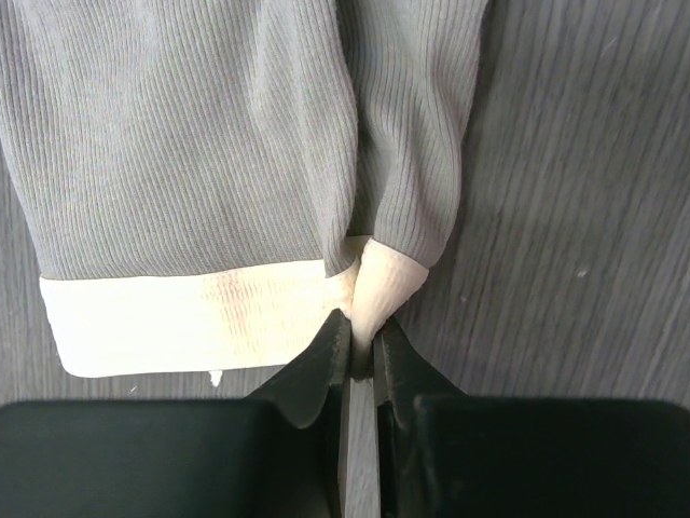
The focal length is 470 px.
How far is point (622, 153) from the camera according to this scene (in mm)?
123

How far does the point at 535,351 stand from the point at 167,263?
0.396 feet

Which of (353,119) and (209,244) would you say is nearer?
(353,119)

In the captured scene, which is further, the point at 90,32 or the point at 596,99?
the point at 90,32

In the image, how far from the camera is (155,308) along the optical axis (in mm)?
159

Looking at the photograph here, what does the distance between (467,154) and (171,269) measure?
99 millimetres

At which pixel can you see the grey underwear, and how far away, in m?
[188, 141], 0.142 m

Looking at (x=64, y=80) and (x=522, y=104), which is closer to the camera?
(x=522, y=104)

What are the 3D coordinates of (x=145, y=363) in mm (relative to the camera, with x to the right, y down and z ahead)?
(-70, 37, 167)

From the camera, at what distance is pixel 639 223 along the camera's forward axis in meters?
0.126

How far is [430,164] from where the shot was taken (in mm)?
127

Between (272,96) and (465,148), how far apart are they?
0.057 m

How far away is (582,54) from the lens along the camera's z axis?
119 mm

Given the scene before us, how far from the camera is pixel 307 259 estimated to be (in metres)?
0.150

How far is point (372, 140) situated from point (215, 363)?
92 mm

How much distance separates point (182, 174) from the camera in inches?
5.69

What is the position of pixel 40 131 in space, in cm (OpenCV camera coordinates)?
(-9.6, -4.0, 15.1)

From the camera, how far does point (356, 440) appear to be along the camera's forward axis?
16.8 cm
